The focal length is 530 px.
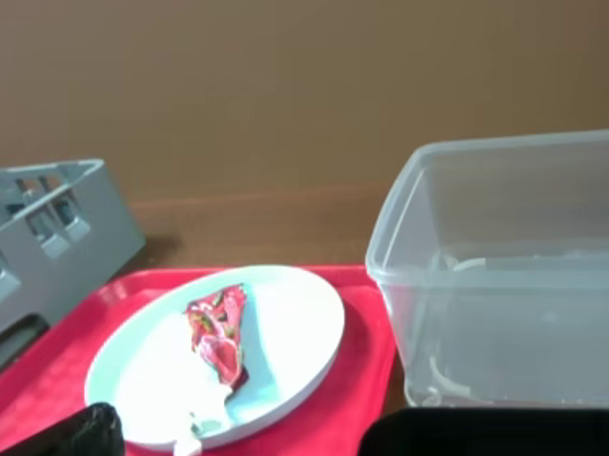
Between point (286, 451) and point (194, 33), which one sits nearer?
point (286, 451)

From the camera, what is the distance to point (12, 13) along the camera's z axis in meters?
0.676

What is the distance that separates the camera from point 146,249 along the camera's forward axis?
1.967ft

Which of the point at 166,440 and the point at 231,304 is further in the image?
the point at 231,304

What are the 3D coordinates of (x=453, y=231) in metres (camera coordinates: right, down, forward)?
(0.123, 0.003, 0.421)

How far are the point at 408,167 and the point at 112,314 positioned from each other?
29.4cm

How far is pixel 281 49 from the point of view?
0.594 metres

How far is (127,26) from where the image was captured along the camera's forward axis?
2.093 ft

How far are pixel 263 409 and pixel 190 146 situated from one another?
0.433 metres

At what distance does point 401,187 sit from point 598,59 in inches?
12.25

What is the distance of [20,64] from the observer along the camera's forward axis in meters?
0.708

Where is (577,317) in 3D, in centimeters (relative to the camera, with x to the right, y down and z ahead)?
(13.2, 4.3, 23.9)

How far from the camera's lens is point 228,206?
25.59 inches

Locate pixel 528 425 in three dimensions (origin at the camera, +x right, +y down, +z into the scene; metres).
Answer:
(0.108, 0.096, 0.241)

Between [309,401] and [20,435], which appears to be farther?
[20,435]

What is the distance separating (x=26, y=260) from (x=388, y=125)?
379mm

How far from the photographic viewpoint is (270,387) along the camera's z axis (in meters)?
0.350

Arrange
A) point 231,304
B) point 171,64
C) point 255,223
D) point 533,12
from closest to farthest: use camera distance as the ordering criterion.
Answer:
point 231,304, point 533,12, point 255,223, point 171,64

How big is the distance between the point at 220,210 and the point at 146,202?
132mm

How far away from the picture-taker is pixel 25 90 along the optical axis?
726 millimetres

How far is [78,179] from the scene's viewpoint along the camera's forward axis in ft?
1.759

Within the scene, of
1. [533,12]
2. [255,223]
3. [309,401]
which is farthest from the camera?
[255,223]

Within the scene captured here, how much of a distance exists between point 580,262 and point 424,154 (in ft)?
0.488
